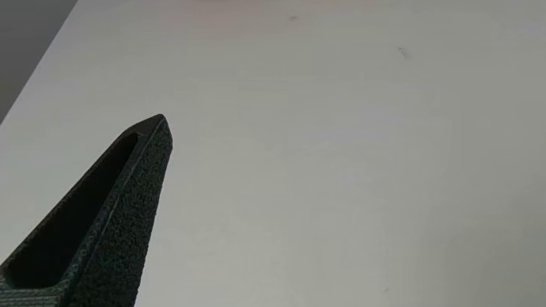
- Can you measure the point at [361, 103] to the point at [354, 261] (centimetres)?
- 12.0cm.
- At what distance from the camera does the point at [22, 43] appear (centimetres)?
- 78.3cm.
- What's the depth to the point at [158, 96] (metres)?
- 0.398m.
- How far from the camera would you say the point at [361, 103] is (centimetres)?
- 33.2cm.
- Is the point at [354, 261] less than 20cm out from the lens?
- No.
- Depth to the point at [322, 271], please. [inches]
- 9.9in.
